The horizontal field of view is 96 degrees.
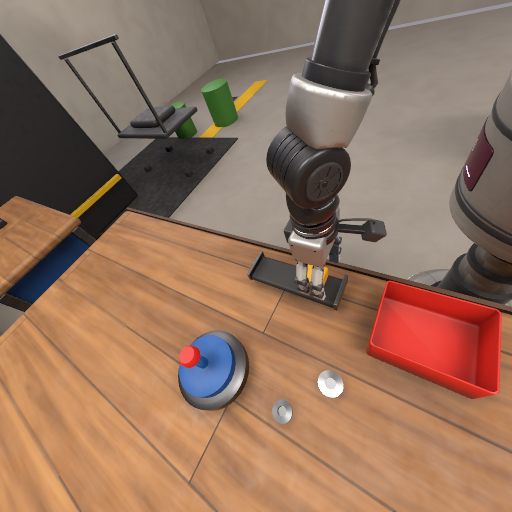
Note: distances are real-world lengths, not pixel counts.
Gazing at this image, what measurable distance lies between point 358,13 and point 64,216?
62.73 inches

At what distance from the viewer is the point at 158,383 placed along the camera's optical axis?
51.0cm

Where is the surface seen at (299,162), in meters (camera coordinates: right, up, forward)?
(0.042, 0.090, 0.221)

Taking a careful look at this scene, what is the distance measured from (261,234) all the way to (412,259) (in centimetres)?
103.1

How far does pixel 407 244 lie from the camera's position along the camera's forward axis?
146.1cm

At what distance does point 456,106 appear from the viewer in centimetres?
211.5

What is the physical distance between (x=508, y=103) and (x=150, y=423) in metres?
0.840

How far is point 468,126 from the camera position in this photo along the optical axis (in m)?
1.923

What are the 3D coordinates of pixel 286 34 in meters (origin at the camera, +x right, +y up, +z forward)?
(0.588, 4.272, 4.450)

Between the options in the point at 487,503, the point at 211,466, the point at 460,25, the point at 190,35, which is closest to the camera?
the point at 487,503

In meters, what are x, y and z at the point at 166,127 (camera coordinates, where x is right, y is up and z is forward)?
(-0.906, 1.301, 2.336)

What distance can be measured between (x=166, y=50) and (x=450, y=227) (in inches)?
218.52

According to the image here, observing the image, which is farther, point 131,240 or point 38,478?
point 131,240

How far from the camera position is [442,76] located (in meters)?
2.467

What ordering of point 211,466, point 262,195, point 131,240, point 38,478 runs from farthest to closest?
1. point 262,195
2. point 131,240
3. point 38,478
4. point 211,466

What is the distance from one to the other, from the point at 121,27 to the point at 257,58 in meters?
2.446

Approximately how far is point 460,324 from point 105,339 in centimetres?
80.5

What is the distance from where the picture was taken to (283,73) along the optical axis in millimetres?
3819

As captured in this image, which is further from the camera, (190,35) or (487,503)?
(190,35)

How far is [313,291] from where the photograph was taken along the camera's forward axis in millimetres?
427

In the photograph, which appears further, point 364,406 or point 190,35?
point 190,35

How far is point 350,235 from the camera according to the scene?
1.617 m

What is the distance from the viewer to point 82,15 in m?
3.272
